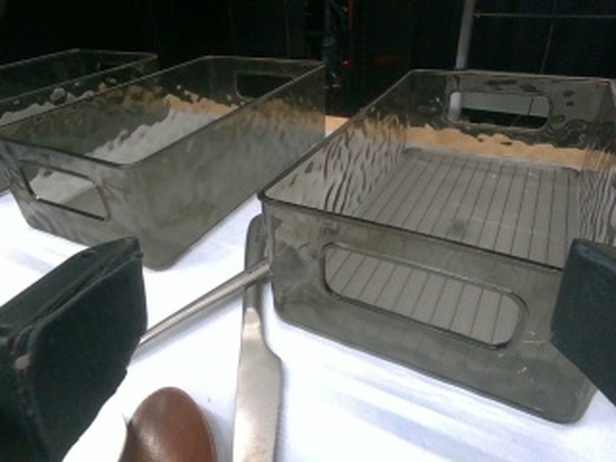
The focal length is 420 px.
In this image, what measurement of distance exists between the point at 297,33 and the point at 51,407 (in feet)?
5.487

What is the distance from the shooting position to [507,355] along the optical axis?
0.168 meters

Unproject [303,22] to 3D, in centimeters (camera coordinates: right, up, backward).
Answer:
(-1.7, 78.6, -156.6)

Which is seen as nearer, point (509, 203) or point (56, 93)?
point (509, 203)

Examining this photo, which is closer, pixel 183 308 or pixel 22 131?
pixel 183 308

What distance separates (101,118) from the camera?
37.3 centimetres

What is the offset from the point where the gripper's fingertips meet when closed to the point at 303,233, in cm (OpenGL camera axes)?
(-1.0, 0.5, -7.5)

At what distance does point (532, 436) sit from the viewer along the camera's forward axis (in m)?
0.171

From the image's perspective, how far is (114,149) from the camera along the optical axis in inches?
15.49

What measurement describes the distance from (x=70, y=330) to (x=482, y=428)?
0.169m

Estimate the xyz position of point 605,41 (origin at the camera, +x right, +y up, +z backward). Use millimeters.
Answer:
(1081, 690, -1514)

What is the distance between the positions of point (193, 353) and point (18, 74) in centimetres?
48.3

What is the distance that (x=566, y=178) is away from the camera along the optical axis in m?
0.347

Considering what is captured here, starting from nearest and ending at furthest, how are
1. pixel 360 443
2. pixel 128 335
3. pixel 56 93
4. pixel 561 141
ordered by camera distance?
pixel 128 335 → pixel 360 443 → pixel 561 141 → pixel 56 93

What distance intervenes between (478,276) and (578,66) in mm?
1854

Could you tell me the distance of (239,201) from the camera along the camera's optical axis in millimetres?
334

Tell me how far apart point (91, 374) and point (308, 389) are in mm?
138

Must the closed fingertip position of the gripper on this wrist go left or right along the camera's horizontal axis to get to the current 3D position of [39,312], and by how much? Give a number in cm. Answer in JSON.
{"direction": "left", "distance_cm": 4.8}

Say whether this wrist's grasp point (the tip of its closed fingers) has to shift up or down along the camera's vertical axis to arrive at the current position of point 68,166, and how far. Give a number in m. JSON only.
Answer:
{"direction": "up", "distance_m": 0.046}

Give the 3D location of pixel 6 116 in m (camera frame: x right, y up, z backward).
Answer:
(-0.266, 0.101, -0.365)

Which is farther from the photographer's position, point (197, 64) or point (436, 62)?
point (436, 62)

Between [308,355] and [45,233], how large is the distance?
23.8cm

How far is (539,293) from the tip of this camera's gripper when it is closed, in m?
0.083

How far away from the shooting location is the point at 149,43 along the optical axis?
1665mm

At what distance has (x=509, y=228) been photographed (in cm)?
29.4

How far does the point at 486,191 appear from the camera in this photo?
337mm

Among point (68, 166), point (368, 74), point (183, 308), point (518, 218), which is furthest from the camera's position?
point (368, 74)
